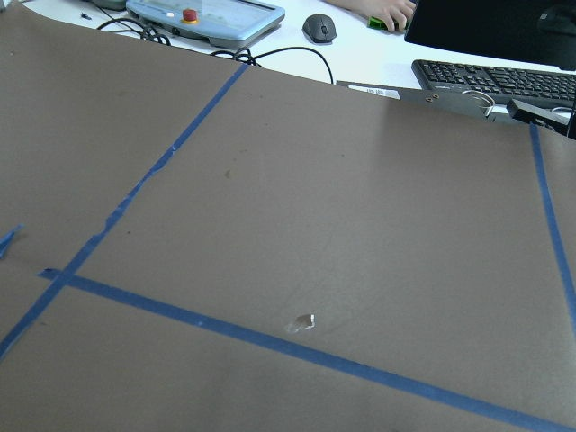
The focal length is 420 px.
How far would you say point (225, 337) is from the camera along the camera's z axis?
0.299m

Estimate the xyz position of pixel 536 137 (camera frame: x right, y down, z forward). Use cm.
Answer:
(32.6, -10.2, 54.7)

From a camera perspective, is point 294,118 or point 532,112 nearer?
point 294,118

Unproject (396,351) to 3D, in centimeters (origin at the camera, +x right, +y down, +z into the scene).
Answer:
(7.9, 10.1, 30.8)

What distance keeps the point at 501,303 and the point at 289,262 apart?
0.596 ft

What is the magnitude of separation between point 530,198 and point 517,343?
0.641ft

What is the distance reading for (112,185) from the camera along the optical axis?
39.5 cm

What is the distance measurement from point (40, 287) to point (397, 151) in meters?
0.382

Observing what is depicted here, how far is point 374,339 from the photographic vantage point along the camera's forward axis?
31.3 centimetres

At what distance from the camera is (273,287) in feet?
1.099

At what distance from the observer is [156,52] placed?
0.595 meters

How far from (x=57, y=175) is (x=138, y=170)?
2.89 inches

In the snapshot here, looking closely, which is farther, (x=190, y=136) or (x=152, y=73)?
(x=152, y=73)

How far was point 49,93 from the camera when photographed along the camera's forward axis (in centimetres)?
49.3

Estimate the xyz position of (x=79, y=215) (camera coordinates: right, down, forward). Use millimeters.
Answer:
(-184, 1, 365)

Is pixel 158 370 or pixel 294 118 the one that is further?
pixel 294 118

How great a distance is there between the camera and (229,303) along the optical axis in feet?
1.049

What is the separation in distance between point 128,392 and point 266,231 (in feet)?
0.557

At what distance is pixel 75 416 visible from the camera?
25.3cm

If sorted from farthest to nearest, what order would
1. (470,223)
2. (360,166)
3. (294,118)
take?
(294,118)
(360,166)
(470,223)

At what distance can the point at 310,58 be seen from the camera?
86.4 centimetres

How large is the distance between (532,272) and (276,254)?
0.234m

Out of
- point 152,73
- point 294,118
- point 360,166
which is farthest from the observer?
point 152,73
